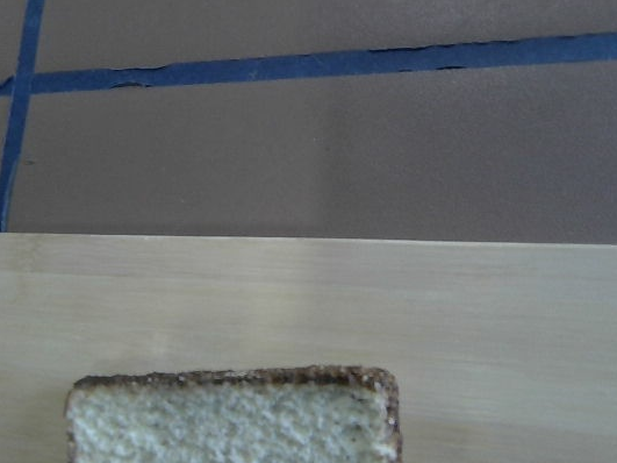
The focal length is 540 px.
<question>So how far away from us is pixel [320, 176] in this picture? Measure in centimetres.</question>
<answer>Pixel [320, 176] sits about 20.3 centimetres away.</answer>
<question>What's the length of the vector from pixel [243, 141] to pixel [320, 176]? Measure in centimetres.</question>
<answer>roughly 3.5 centimetres</answer>
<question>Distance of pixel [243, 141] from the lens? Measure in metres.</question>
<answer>I'd estimate 0.213 metres.</answer>
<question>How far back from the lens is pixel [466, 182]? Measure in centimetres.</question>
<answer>Pixel [466, 182] sits about 19.1 centimetres away.</answer>
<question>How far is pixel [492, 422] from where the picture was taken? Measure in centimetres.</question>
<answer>16.3 centimetres from the camera.</answer>
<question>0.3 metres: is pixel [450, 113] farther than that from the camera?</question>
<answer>No</answer>
